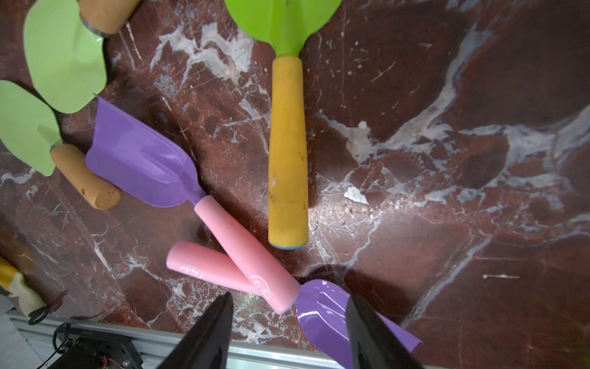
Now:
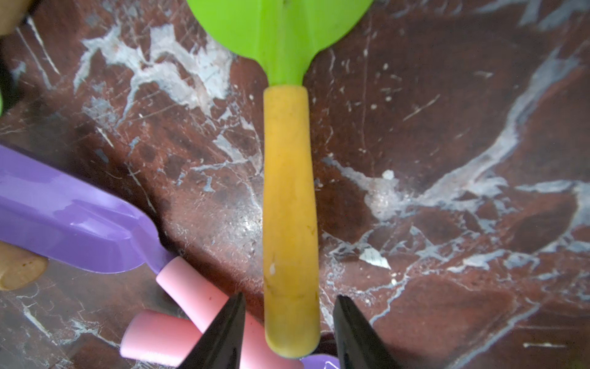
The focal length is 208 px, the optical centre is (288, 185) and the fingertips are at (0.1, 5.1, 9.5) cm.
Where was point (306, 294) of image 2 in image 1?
[296, 200]
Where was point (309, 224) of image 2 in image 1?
[300, 151]
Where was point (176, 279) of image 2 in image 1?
[208, 209]
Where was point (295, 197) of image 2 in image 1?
[290, 131]
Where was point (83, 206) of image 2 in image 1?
[147, 154]
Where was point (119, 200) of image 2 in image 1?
[172, 144]
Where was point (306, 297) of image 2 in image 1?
[296, 203]
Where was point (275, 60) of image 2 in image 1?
[280, 41]
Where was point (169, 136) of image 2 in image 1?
[209, 101]
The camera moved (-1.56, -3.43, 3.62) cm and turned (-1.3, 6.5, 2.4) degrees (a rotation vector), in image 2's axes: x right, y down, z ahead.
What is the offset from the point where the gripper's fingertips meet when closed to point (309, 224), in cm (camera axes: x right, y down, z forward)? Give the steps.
In image 1: (300, 151)
Lens distortion: small
Corrected for the turn = (300, 151) rotated by (1.3, -6.5, -2.4) degrees = (275, 146)
Disparity in y = 146 - 224 = -78 px
Pixels from centre = 146 - 185 = -39 px
Depth = (focal length * move down - pixels from centre * move ahead) / disparity = (208 * (-3.43) - (-39) * 3.62) / (-78) = (-713.44 - (-141.18)) / (-78) = -572.26 / (-78) = 7.3 cm
Right of the camera = (x - centre x) * depth / focal length = (309 - 288) * 7.3 / 208 = 0.7 cm
Down from the camera = (y - centre y) * depth / focal length = (224 - 185) * 7.3 / 208 = 1.4 cm
From the fingertips = (right, down, depth) - fingertips = (0.7, 1.4, 7.3) - (0.1, 5.1, 9.5) = (0.6, -3.7, -2.2) cm
Would the fingertips close on that exact spot? no
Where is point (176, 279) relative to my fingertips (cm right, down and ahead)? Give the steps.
In image 1: (208, 209)
Lens distortion: small
Corrected for the turn = (208, 209) rotated by (1.3, -6.5, -2.4) degrees = (181, 209)
Disparity in y = 209 - 279 = -70 px
Pixels from centre = 209 - 185 = 24 px
Depth = (focal length * move down - pixels from centre * move ahead) / disparity = (208 * (-3.43) - 24 * 3.62) / (-70) = (-713.44 - 86.88) / (-70) = -800.32 / (-70) = 11.4 cm
Right of the camera ~ -6.1 cm
Down from the camera ~ 4.8 cm
From the fingertips = (right, down, depth) - fingertips = (-6.1, 4.8, 11.4) - (0.1, 5.1, 9.5) = (-6.2, -0.3, 1.9) cm
Would the fingertips close on that exact spot? no
